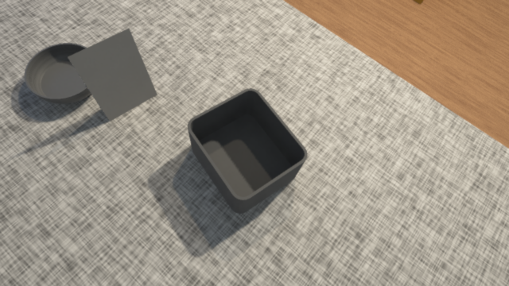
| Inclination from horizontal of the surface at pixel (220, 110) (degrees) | 89 deg |
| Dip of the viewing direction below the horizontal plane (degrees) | 64 deg |
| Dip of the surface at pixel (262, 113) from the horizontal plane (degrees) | 90 deg |
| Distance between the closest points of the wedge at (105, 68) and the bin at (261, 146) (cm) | 7.8 cm |
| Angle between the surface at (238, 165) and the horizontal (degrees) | 0 deg |
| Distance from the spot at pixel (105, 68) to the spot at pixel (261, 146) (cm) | 18.2 cm |
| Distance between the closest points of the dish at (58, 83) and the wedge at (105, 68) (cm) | 1.5 cm |
